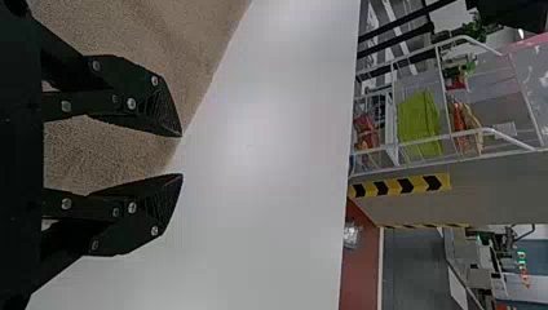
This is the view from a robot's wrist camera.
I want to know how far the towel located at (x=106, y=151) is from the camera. Around 23.3 centimeters.
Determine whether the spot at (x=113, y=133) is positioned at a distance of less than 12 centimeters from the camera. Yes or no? no
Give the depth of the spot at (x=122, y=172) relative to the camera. Estimated at 24.0 centimeters.
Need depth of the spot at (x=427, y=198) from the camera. Estimated at 222.0 centimeters.
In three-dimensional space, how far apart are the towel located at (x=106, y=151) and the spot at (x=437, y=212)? It's about 265.8 centimeters.
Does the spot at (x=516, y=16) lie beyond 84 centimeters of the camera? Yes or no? yes
